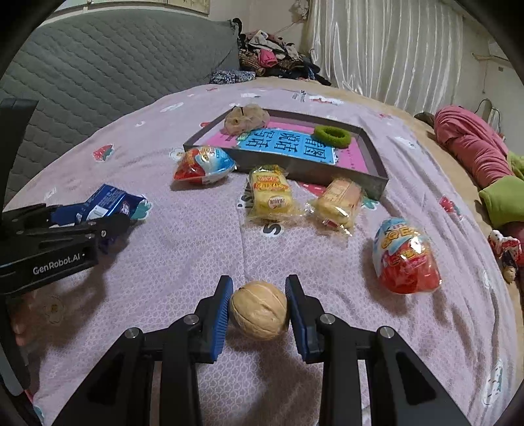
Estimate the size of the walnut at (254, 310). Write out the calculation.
Actual size ~ 3.0 cm
Opposite edges: (229, 310), (288, 310)
Apparent size = 288 - 229 = 59 px
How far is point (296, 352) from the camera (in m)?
0.11
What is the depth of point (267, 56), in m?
1.26
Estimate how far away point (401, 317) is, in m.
0.12
